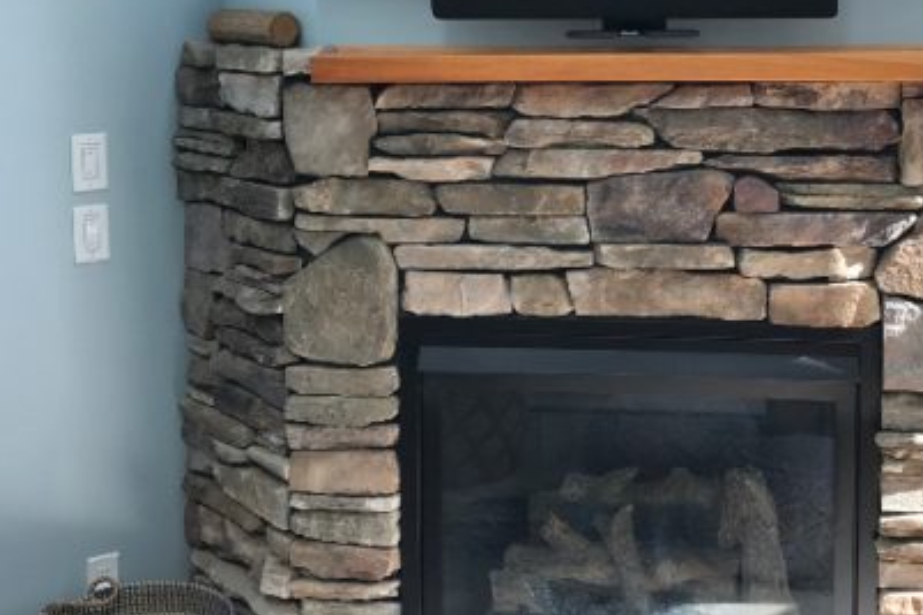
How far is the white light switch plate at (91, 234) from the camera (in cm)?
244.1
